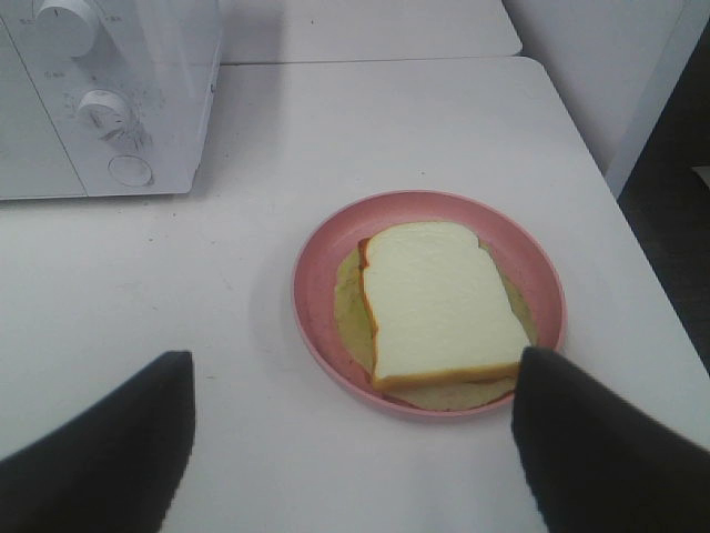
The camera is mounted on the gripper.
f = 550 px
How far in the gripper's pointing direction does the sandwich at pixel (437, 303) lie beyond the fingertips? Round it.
25cm ahead.

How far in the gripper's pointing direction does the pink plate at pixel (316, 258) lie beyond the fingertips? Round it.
32cm ahead.

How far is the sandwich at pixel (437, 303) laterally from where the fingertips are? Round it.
It's 6cm to the right.

